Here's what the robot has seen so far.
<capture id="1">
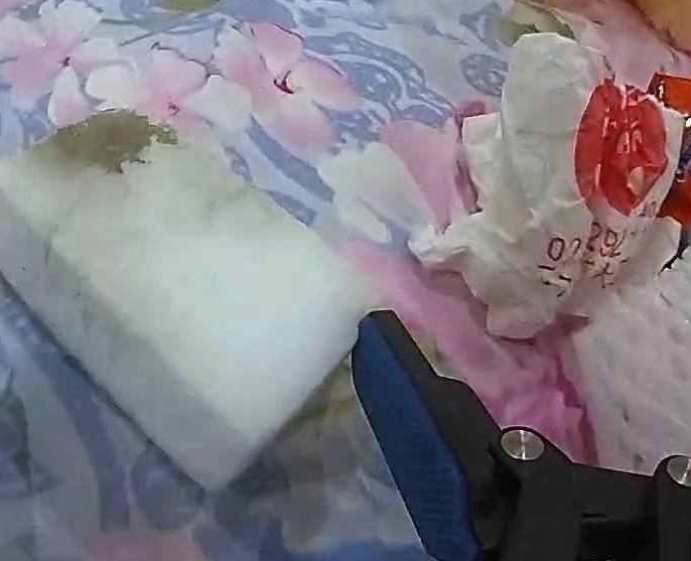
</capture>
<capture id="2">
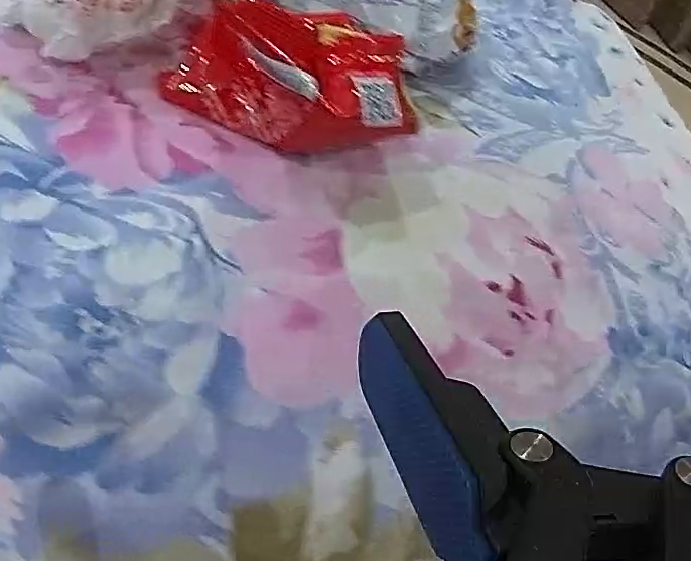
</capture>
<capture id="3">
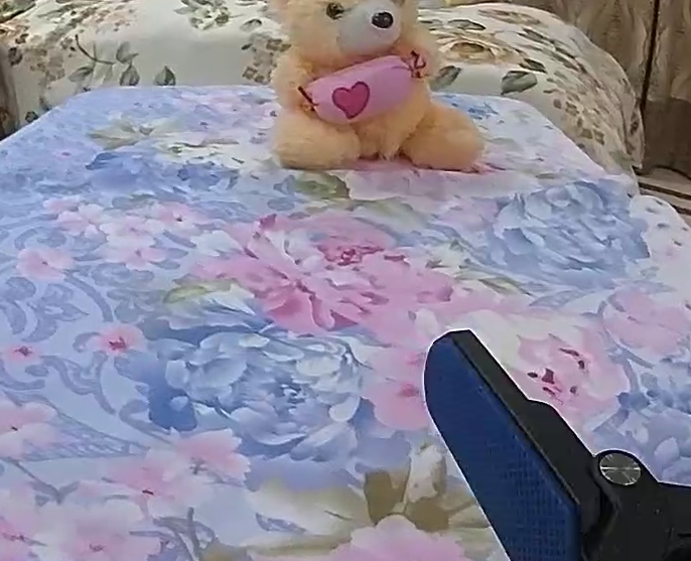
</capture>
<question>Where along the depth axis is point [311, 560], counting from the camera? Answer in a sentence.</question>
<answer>Point [311, 560] appears at a camera distance of 9.1 inches.</answer>
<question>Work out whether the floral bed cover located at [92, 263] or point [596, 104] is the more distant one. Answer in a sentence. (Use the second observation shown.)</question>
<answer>Between the floral bed cover located at [92, 263] and point [596, 104], the one lying at greater depth is point [596, 104].</answer>
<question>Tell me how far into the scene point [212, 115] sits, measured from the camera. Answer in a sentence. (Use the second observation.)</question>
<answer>Looking through the camera, point [212, 115] is about 8.5 inches away.</answer>
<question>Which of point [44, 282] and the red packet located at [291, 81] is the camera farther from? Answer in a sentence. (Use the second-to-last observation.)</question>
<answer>Between point [44, 282] and the red packet located at [291, 81], the object deeper in the scene is the red packet located at [291, 81].</answer>
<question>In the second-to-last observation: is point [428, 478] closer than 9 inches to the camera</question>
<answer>Yes.</answer>
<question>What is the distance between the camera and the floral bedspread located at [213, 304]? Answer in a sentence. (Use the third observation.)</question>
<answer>Judging by eye, the floral bedspread located at [213, 304] is 14.4 inches from the camera.</answer>
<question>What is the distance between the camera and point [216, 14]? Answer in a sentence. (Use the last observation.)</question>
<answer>Looking through the camera, point [216, 14] is about 45.2 inches away.</answer>
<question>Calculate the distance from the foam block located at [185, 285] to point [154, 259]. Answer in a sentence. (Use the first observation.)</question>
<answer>As the crow flies, the foam block located at [185, 285] to point [154, 259] is 0.3 inches.</answer>
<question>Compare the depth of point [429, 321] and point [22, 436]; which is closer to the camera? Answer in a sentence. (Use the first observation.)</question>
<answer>Of point [429, 321] and point [22, 436], the camera is closer to point [22, 436].</answer>
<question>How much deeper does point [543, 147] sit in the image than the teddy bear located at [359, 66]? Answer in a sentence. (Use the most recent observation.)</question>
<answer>The extra depth of point [543, 147] over the teddy bear located at [359, 66] is 5.4 inches.</answer>
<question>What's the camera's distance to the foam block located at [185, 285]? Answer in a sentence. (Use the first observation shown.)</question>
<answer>Relative to the camera, the foam block located at [185, 285] sits at a depth of 4.5 inches.</answer>
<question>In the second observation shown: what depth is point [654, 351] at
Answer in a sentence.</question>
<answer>The estimated depth of point [654, 351] from the camera is 9.2 inches.</answer>
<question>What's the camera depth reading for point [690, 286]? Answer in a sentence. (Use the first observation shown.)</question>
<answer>The camera's distance to point [690, 286] comes out to 5.6 inches.</answer>
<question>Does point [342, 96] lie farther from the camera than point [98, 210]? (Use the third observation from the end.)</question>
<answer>Yes.</answer>
